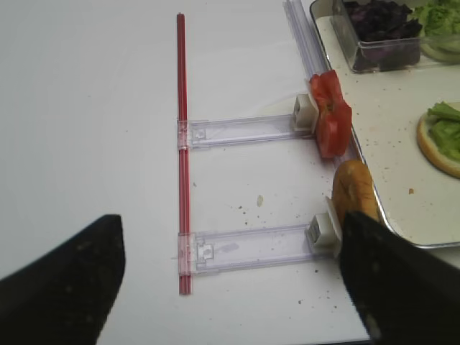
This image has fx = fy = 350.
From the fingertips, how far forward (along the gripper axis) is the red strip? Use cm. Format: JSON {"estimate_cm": 20.3}
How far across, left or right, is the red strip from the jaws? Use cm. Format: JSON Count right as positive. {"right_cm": -4.3}
